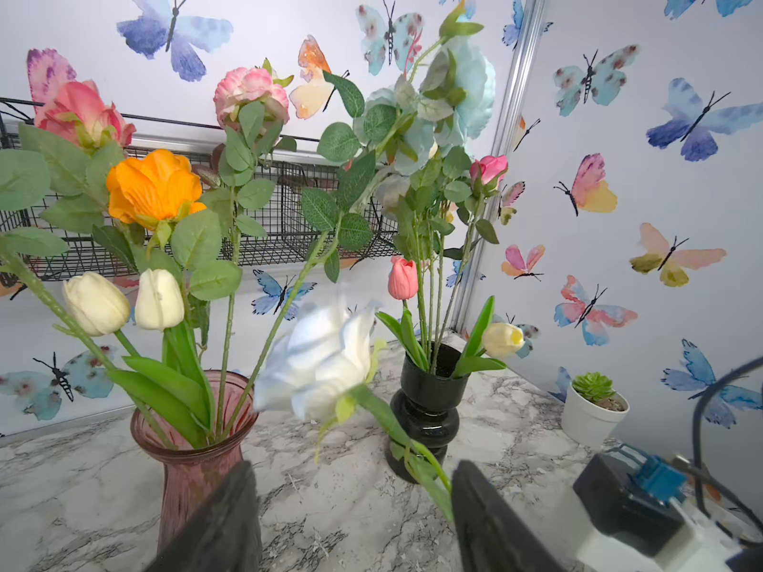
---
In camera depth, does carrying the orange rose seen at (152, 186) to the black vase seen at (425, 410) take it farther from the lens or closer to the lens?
farther
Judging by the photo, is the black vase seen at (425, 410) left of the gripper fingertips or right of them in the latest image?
right
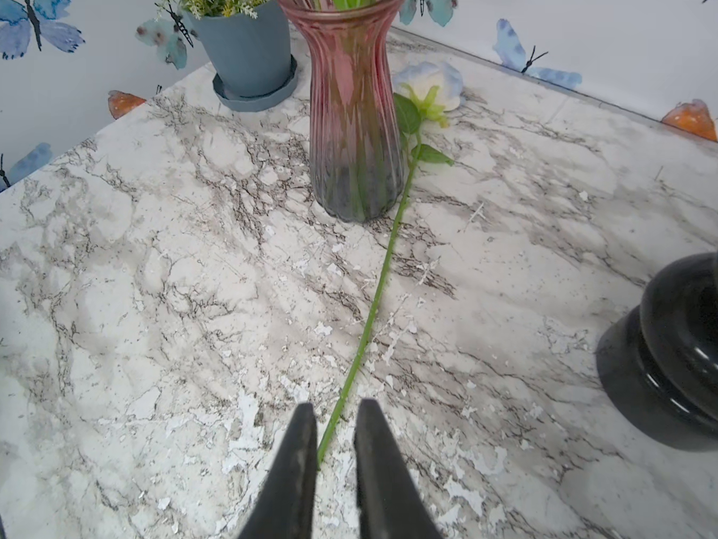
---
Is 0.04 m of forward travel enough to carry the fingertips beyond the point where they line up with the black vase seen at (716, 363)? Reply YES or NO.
NO
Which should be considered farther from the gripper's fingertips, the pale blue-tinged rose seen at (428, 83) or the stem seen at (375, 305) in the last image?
the pale blue-tinged rose
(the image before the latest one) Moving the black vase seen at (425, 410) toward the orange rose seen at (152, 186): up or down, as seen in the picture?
up
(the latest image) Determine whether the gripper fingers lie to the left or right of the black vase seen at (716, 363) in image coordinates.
left
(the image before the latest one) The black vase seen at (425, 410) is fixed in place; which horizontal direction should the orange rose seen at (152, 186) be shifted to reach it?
right
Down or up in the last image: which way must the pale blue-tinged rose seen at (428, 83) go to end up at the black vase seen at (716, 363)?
down
